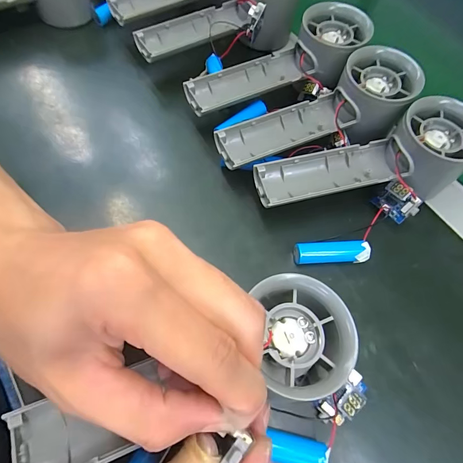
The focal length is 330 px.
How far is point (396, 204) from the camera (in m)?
0.23
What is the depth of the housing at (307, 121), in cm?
24.8
